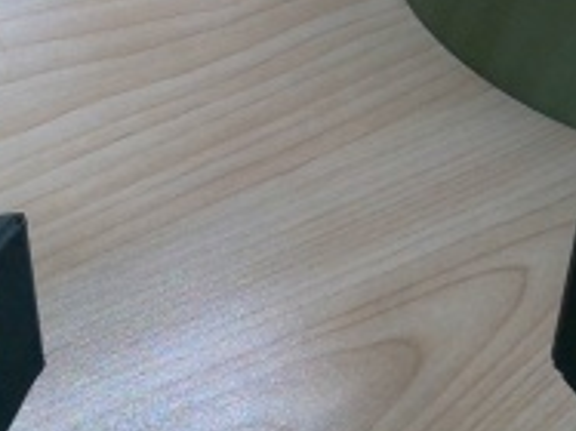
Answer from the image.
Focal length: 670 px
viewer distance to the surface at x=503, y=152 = 20 cm
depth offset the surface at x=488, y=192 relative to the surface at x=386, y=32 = -4 cm
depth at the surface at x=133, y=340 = 13 cm
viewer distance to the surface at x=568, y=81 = 20 cm
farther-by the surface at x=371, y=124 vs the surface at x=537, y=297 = 3 cm
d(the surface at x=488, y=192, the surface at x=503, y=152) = 2 cm
